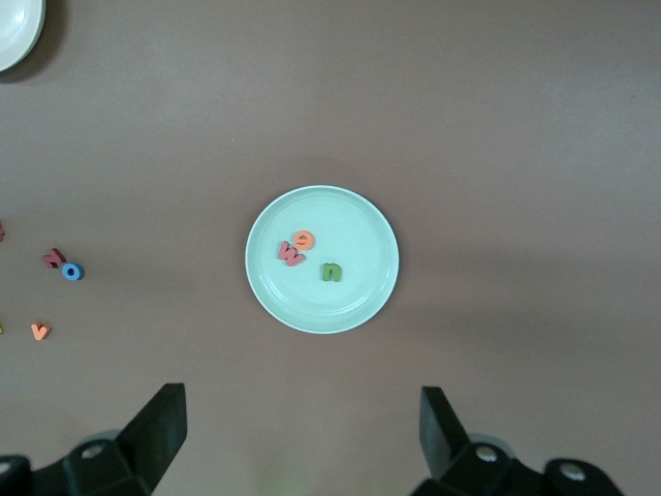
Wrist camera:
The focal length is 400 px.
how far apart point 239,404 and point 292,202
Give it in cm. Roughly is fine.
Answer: 32
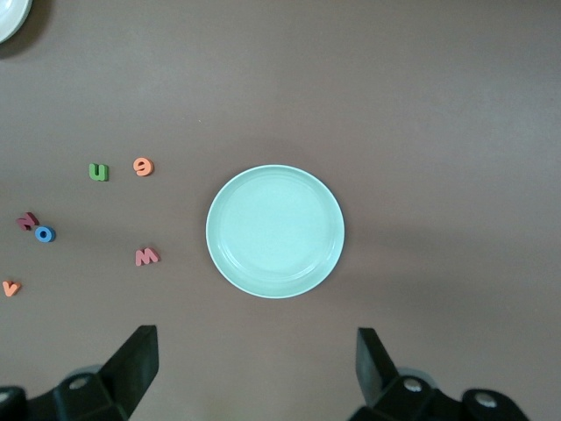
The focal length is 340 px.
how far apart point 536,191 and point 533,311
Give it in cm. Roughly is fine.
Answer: 19
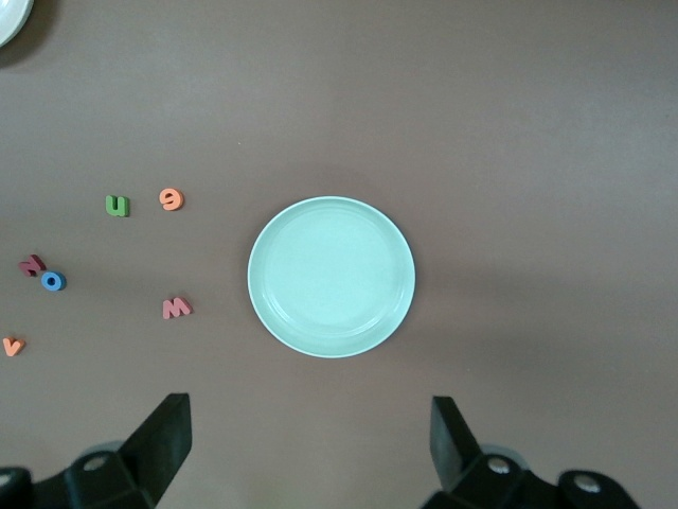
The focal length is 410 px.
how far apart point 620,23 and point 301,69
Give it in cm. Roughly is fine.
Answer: 35
